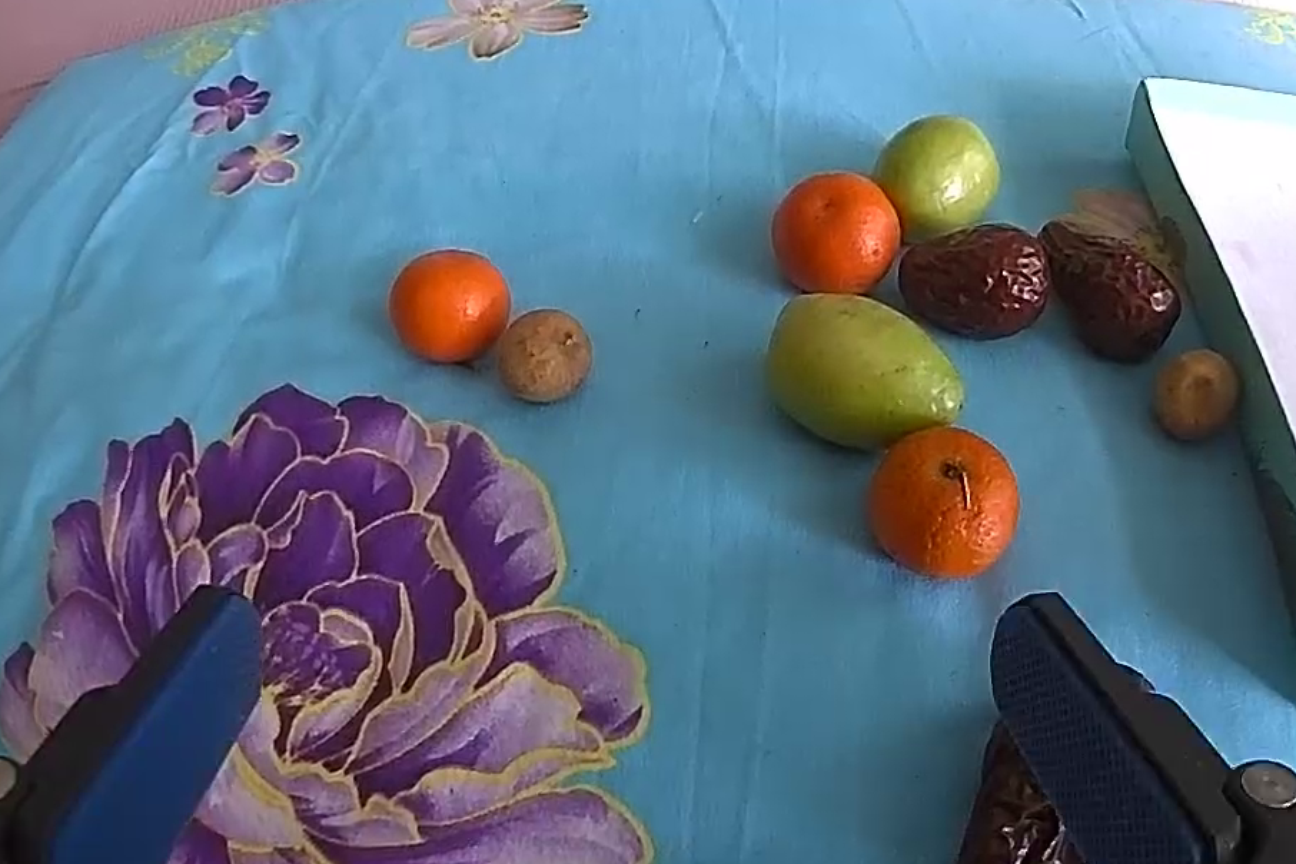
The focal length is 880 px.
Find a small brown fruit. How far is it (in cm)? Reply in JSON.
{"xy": [545, 351], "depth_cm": 23.7}
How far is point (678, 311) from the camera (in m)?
0.266
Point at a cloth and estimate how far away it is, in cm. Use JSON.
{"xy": [601, 777], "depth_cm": 17.0}
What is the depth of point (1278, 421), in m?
0.179
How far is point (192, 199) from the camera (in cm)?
33.1
